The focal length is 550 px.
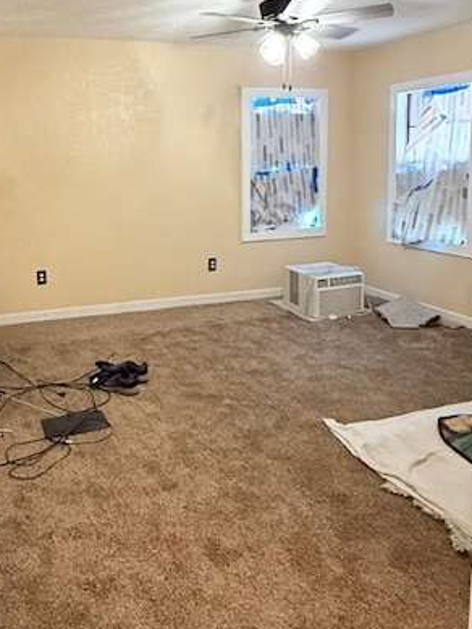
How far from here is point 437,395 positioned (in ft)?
11.6

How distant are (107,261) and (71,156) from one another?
955mm

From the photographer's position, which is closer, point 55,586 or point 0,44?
point 55,586

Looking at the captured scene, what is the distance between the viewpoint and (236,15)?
3.37m

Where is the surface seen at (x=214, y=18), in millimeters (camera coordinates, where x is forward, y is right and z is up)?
(3664, -148, 2139)

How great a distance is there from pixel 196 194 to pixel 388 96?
6.34 ft

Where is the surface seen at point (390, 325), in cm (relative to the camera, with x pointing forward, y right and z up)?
(467, 115, -3)

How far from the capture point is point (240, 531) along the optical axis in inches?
88.5

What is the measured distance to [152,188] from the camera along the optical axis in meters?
4.62

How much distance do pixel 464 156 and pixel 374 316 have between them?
144cm

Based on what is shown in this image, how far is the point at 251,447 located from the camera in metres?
2.82

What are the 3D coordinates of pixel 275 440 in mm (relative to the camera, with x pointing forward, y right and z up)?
(2893, 158, -576)

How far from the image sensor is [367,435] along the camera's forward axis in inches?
116

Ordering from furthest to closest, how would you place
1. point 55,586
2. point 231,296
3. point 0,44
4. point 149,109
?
1. point 231,296
2. point 149,109
3. point 0,44
4. point 55,586

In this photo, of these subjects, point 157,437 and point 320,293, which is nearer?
point 157,437

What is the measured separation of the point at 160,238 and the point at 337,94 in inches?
87.5

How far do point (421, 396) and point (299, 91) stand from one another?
301cm

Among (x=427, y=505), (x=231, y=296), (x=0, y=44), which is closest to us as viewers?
(x=427, y=505)

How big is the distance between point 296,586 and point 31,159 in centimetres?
343

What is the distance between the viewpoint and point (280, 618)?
1895mm

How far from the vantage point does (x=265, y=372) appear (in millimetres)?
3670

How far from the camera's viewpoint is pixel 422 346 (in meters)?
4.28

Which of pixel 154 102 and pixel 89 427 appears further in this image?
pixel 154 102
